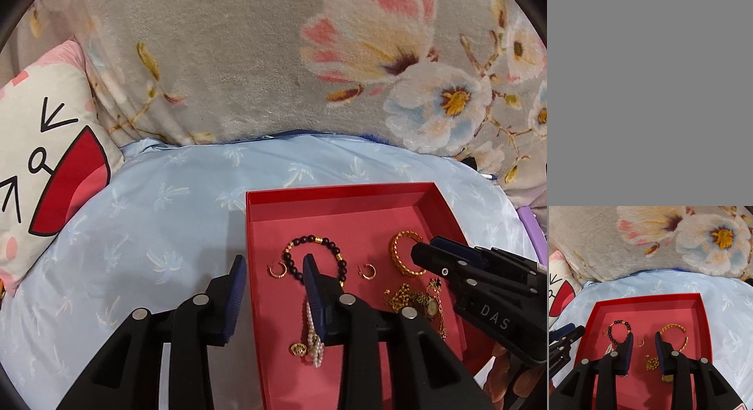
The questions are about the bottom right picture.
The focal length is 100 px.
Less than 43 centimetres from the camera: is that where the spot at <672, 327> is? yes
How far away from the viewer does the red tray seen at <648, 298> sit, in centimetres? 19.7 centimetres
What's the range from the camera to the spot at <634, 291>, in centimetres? 26.8 centimetres
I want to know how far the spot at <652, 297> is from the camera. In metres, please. 0.192 metres
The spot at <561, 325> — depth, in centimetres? 27.5 centimetres
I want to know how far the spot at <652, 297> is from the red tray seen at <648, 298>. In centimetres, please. 1.1 centimetres
